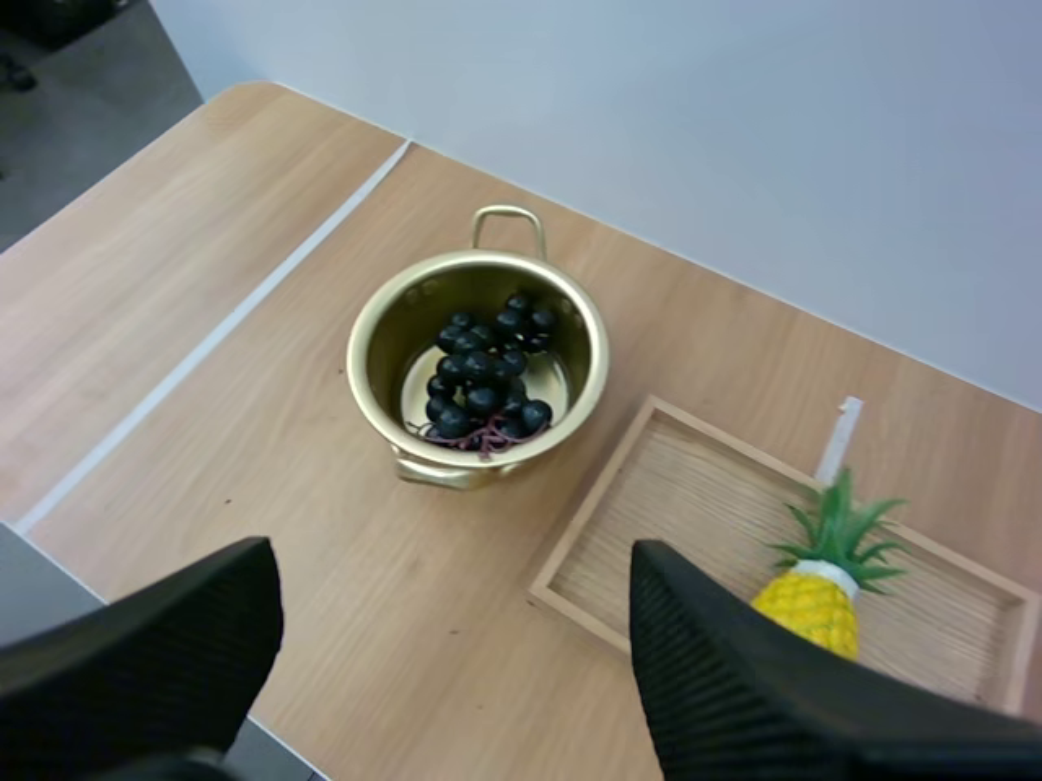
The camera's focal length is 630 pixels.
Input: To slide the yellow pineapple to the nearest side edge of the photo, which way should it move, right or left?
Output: right
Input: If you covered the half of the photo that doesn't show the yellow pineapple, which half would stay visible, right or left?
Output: right
